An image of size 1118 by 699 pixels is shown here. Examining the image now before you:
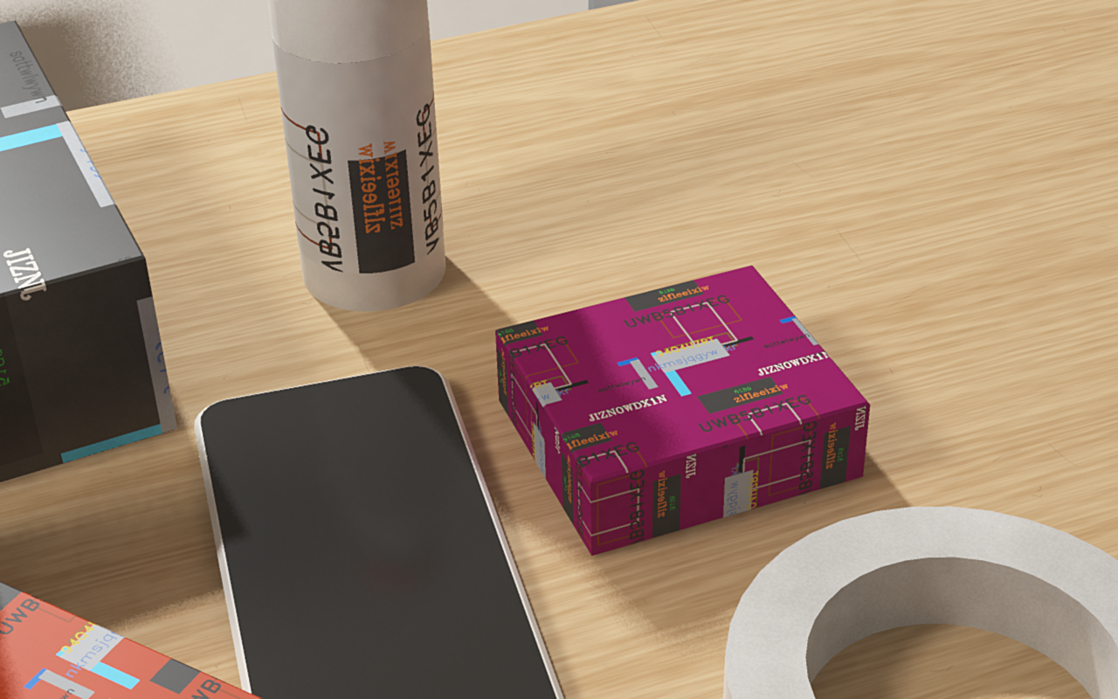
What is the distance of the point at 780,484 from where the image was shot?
0.53 m

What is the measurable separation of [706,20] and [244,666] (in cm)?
38.3

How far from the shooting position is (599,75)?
732mm

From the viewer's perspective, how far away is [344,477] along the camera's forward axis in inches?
21.09

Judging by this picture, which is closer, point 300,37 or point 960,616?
point 960,616

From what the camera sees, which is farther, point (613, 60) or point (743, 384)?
point (613, 60)

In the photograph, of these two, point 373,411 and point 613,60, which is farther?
point 613,60

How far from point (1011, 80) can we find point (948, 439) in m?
0.22

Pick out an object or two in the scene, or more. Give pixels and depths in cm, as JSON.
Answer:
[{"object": "box", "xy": [679, 407], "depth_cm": 52.6}]

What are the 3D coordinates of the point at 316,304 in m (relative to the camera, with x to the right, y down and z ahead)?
(-0.079, -0.015, 0.616)

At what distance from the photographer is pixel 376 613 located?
0.49m

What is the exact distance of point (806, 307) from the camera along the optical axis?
610 mm

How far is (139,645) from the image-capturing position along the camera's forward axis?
409mm

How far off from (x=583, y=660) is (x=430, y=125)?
0.19 m

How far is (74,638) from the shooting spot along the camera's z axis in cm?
41.1

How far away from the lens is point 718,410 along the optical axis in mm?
525

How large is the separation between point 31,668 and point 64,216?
0.18m

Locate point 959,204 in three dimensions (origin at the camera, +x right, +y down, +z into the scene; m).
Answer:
(0.138, -0.050, 0.656)
